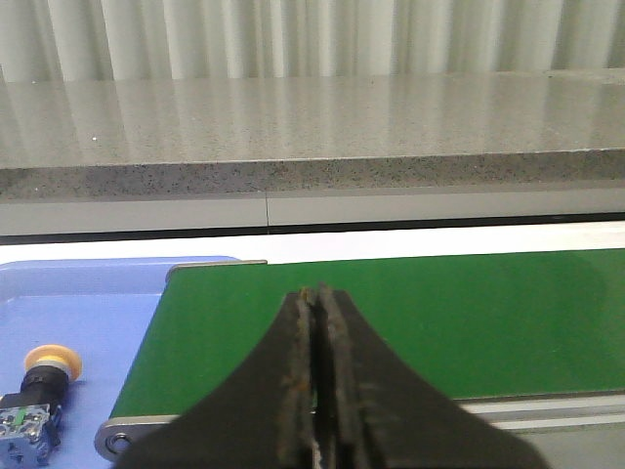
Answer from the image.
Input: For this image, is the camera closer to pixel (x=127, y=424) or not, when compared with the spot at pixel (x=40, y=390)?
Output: yes
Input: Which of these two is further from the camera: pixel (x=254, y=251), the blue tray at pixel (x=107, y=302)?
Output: pixel (x=254, y=251)
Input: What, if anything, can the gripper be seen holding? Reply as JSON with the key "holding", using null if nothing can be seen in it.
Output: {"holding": null}
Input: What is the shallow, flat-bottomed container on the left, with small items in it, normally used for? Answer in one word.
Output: Holding
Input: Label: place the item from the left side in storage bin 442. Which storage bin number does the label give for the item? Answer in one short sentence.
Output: The item should go in storage bin 442.
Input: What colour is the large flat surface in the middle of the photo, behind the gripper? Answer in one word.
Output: Green
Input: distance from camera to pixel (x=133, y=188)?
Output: approximately 51.0 centimetres
